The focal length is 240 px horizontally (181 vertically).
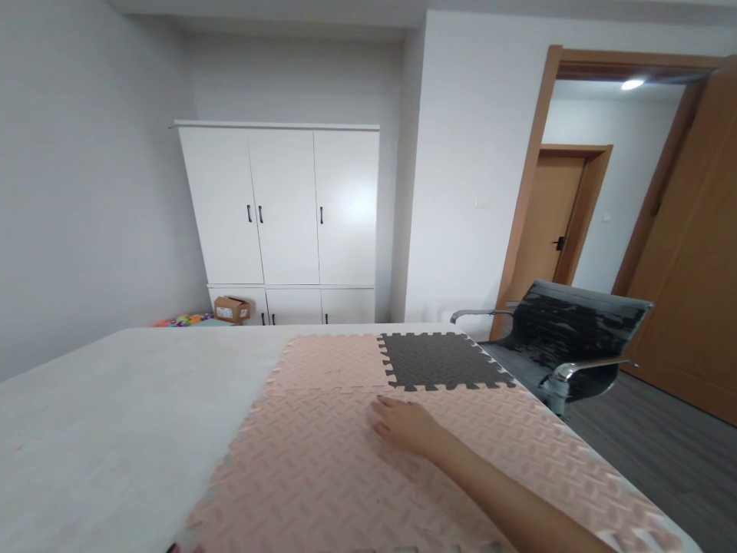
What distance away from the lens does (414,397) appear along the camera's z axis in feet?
1.703

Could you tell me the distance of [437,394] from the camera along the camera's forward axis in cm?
53.5

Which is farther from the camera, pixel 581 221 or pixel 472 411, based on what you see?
pixel 581 221

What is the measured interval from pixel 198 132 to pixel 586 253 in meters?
4.469

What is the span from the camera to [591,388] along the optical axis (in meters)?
0.995

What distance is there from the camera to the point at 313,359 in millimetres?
671

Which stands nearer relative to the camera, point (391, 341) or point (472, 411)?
point (472, 411)

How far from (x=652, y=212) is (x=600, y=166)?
5.615ft

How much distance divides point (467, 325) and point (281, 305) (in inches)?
52.25

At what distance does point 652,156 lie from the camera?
3.125 metres

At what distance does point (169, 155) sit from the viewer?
120.1 centimetres

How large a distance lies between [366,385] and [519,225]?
1.475 m

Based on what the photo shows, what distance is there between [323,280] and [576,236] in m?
3.590

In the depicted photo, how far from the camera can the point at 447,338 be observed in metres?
0.824

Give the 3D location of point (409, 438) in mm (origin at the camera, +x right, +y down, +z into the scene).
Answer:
(54, 282, 322)

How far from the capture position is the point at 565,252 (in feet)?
11.098

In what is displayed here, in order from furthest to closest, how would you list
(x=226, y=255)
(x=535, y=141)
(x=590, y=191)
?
(x=590, y=191)
(x=226, y=255)
(x=535, y=141)

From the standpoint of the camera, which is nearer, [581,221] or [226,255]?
[226,255]

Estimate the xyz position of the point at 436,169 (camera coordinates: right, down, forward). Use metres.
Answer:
(0.357, -0.746, 1.246)

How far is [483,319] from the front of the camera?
1.685 m

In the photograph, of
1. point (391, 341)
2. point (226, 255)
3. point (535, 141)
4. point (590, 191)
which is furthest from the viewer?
point (590, 191)

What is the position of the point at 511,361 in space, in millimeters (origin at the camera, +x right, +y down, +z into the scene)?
(723, 564, 1225)

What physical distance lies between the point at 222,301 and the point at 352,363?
1.275 m
